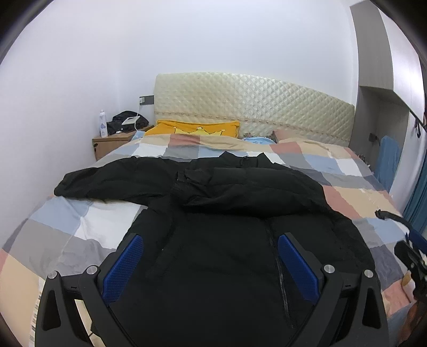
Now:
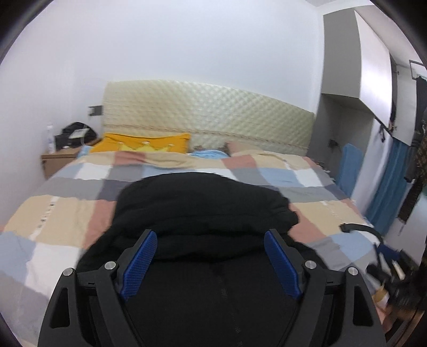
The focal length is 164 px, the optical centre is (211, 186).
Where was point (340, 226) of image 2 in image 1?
[376, 212]
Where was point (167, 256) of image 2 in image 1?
[226, 207]
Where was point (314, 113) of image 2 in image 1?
[354, 106]
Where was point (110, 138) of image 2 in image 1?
[164, 123]
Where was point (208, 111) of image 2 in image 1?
[255, 101]
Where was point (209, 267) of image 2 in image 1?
[261, 221]
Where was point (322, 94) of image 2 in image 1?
[360, 86]
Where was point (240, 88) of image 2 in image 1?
[284, 80]
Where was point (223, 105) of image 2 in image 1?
[269, 96]
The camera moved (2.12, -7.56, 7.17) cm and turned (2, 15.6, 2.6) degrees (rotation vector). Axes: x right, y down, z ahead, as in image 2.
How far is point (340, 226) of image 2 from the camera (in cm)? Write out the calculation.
Match in image 1: (376, 212)
Lens distortion: too large to triangulate
Depth ≈ 55.9 cm
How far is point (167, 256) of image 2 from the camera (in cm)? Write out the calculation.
Match in image 1: (226, 207)
Lens distortion: too large to triangulate
Depth ≈ 29.2 cm
